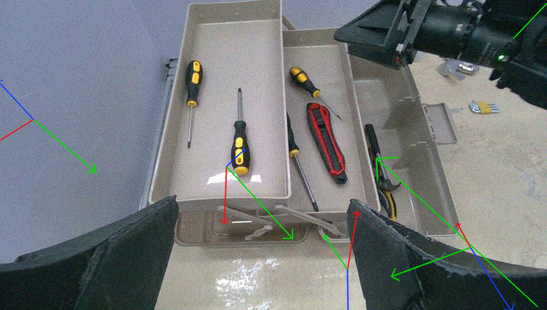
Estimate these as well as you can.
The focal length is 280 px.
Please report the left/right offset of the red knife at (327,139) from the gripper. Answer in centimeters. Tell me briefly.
Estimate: 9 centimeters right.
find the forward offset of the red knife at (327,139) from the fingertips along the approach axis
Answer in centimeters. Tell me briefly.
It's 24 centimeters.
